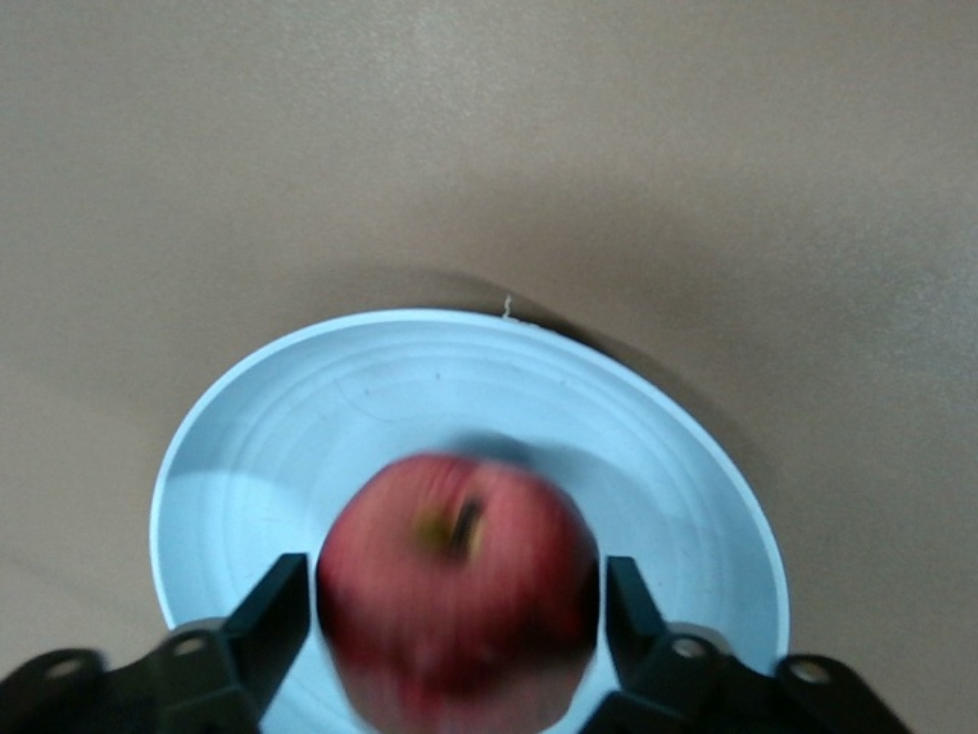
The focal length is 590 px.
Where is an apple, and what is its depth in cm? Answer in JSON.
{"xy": [456, 569], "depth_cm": 12.9}
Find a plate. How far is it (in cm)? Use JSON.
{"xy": [352, 393], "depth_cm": 18.5}
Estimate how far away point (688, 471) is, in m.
0.168
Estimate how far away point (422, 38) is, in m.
0.155
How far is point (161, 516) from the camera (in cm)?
18.8
